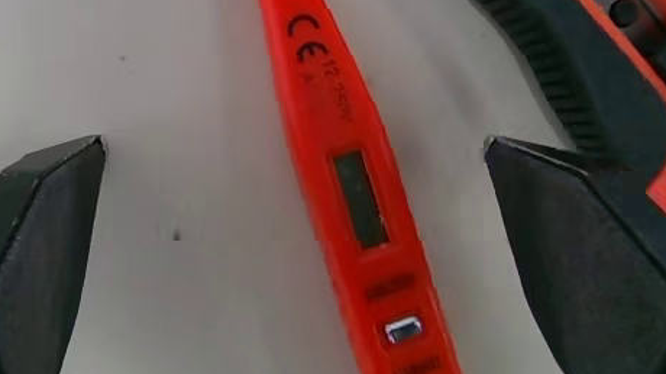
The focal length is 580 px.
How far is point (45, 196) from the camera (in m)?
0.075
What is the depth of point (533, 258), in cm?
8.6
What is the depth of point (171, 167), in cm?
10.4
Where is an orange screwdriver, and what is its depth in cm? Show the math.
Position in the image: (348, 168)
Endpoints: (284, 126), (371, 99)
Size in pixels = √((371 − 284)² + (126 − 99)²) = 91 px
Physical size ≈ 1.5 cm
Depth = focal length × physical size / size in pixels = 580 × 1.5 / 91 = 9.6 cm
